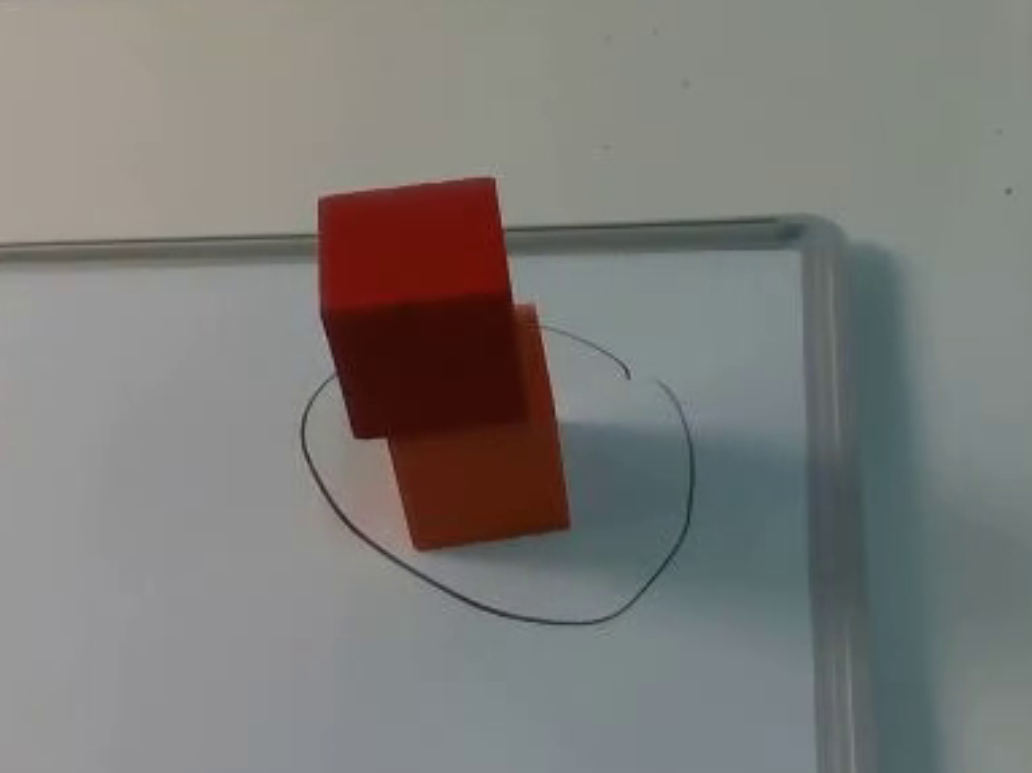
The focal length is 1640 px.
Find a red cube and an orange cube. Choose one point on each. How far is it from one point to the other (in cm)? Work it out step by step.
Red cube: pixel (421, 303), depth ≈ 42.4 cm
Orange cube: pixel (483, 472), depth ≈ 47.4 cm
Difference across the image ≈ 4.3 cm
Depth difference = 47.4 − 42.4 = 5.0 cm
Distance = √(difference across the image² + depth difference²) = √(4.3² + 5.0²) = 6.6 cm
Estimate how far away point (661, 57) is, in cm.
68.1
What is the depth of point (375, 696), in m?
0.466
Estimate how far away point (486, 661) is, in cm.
47.0
